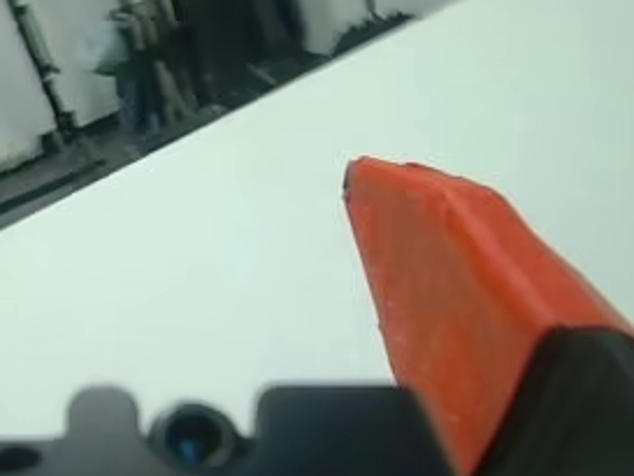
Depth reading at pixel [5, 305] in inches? 18.5
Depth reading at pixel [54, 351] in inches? 15.9
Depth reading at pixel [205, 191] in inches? 22.1
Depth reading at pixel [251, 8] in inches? 70.0
